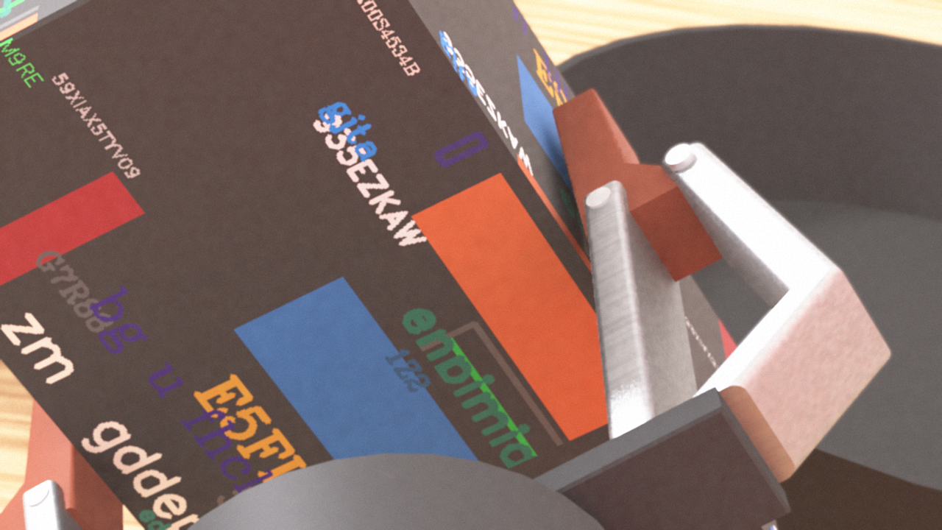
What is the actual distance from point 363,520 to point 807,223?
16.20 inches

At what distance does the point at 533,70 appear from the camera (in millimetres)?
533

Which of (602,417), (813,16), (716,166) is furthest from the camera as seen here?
(813,16)

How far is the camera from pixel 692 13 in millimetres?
928

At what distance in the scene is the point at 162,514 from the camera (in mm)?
532

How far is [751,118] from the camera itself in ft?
2.664

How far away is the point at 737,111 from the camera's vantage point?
0.810 metres

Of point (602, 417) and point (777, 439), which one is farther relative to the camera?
point (602, 417)

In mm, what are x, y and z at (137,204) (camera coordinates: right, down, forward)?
(-56, -10, 492)

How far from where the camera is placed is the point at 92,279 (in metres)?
0.500

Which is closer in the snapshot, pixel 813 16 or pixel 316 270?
pixel 316 270

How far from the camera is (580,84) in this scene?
770 millimetres

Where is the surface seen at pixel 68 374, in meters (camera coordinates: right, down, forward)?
(-0.070, 0.019, 0.512)

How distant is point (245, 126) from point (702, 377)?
4.47 inches

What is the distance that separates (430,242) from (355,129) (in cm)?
2.6

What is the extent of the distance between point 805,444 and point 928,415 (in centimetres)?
28.7

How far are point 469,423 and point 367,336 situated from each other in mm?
27

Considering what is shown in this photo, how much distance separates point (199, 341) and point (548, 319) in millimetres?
61

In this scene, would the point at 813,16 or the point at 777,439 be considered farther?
the point at 813,16

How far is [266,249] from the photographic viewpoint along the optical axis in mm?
499

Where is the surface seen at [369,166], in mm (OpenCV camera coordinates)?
(-17, -16, 490)

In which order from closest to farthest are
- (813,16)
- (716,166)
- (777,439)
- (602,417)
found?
(777,439) < (716,166) < (602,417) < (813,16)

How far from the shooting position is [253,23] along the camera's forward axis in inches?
18.59
